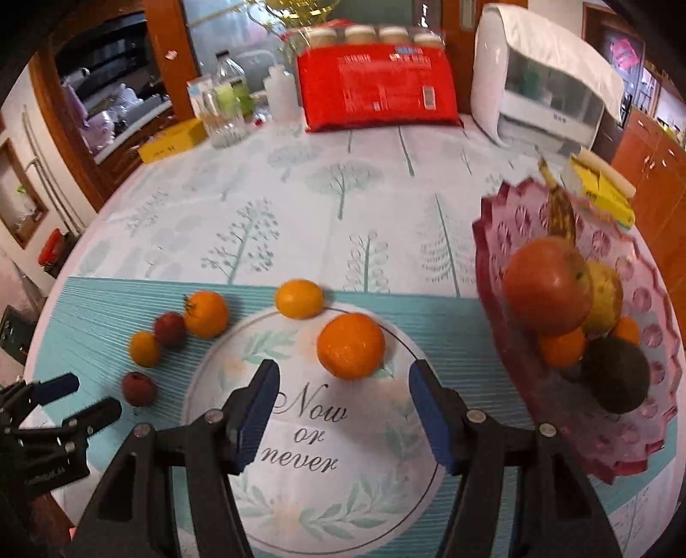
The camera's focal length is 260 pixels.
**Question:** Please report how much more distance separates the camera from the point at (471, 160) than from the white plate near (386, 485). (Unit: cm) Leave out the unit.
**Answer:** 19.1

**Question:** Roughly how far is the white plate near (386, 485) from the point at (443, 210) in the actual scene (cm)? Leave out the unit.
**Answer:** 26.8

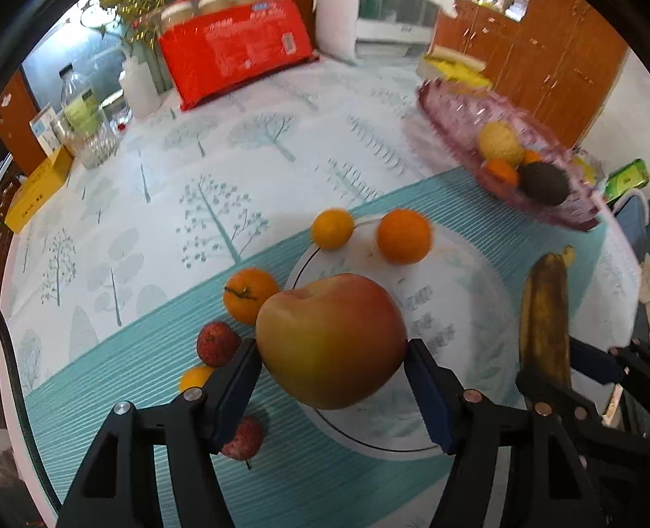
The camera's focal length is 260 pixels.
**Question:** Roughly how far is the mat near (119, 392) from the point at (259, 136) in the actual scene (cm)? Leave out the unit.
**Answer:** 31.2

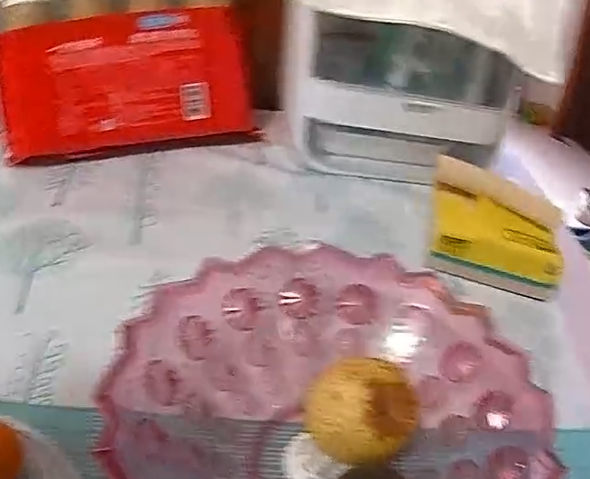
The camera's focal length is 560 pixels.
**Question:** Roughly how far is the point at (16, 240) from the point at (239, 98) in the actual scene (cm)? Leave out the unit.
**Answer:** 30.1

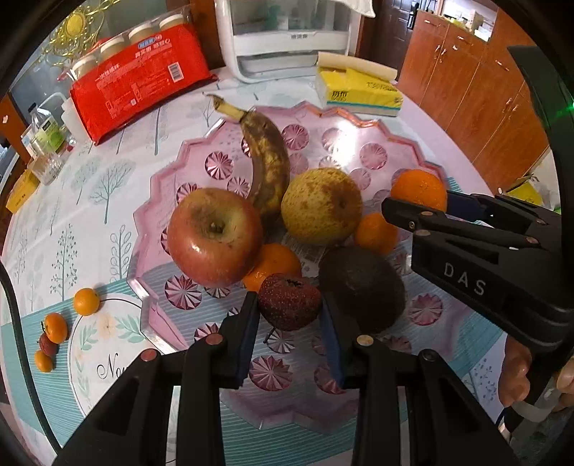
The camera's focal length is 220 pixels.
**Question:** Roughly how far is the point at (177, 358) from the small dark red fruit near (289, 301) in the actual scene (cm)? Leave out the unit.
**Answer:** 5.7

